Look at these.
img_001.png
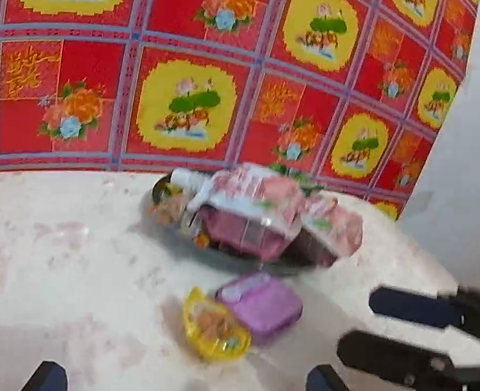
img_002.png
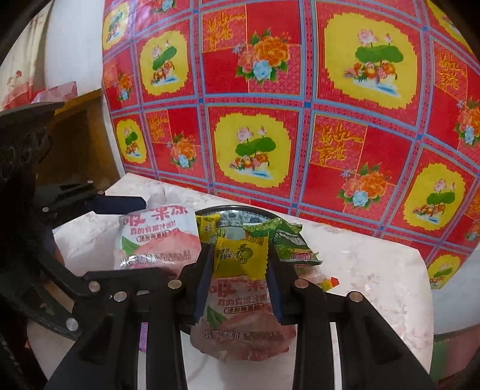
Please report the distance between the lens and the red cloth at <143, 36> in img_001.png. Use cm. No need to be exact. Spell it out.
thirty-two centimetres

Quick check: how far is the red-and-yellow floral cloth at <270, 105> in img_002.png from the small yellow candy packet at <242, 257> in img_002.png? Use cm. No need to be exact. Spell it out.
eighteen centimetres

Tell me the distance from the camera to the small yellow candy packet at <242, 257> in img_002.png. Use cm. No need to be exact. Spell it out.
eleven centimetres

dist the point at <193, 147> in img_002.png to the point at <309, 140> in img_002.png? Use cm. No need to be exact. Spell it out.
eighteen centimetres

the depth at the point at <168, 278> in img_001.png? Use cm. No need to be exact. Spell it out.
twenty-three centimetres

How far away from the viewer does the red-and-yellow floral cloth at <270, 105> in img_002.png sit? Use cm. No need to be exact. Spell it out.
twenty centimetres

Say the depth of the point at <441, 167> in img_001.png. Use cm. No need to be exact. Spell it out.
sixty-six centimetres

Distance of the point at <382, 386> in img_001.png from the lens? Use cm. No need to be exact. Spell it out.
nineteen centimetres

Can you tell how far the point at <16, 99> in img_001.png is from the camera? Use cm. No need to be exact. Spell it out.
twenty-eight centimetres

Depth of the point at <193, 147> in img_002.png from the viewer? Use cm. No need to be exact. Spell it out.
twenty-nine centimetres

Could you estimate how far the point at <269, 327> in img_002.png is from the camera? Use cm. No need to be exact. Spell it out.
nine centimetres

